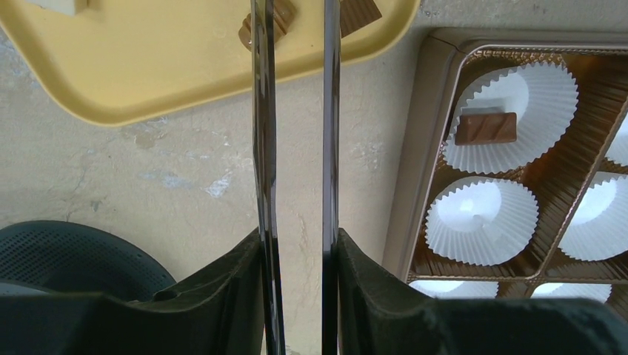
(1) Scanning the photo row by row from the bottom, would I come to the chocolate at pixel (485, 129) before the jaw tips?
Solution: no
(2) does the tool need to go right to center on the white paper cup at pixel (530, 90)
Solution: yes
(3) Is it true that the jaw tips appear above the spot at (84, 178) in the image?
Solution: no
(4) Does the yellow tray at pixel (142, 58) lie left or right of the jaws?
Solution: left
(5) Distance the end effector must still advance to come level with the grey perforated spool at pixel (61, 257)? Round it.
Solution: roughly 6 centimetres
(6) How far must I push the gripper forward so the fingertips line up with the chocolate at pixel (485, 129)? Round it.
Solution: roughly 8 centimetres
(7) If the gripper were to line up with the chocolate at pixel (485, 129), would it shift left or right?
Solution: right
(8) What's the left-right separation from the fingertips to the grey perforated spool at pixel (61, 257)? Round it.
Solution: left by 23 centimetres
